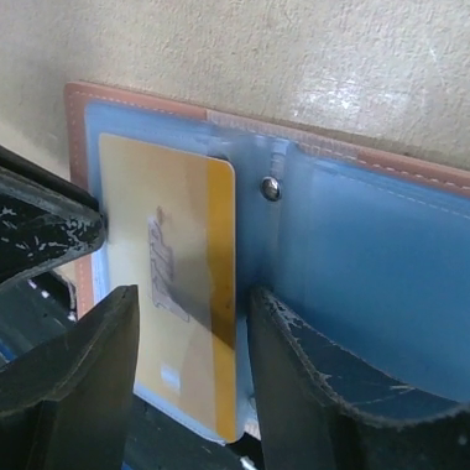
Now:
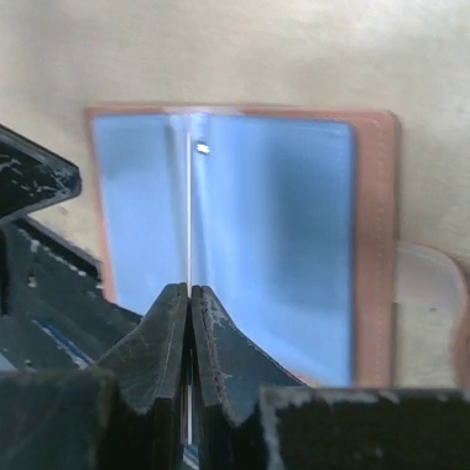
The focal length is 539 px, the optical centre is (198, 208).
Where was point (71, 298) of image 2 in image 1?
[25, 313]
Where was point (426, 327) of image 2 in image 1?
out of view
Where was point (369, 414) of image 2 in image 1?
on the gripper
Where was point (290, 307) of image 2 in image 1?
hidden
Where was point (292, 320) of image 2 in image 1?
hidden
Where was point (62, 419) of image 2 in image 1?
on the gripper
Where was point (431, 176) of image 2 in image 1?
out of view
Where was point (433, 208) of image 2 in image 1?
out of view
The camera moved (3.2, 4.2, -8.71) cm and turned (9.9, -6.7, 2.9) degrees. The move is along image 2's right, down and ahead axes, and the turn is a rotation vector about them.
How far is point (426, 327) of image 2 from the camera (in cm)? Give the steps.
Same point in image 1: out of view, so can't triangulate
Depth by eye ≈ 17.1 cm
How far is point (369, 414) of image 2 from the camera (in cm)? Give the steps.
Same point in image 1: it moves with the camera, so can't triangulate
Depth by eye ≈ 3.2 cm
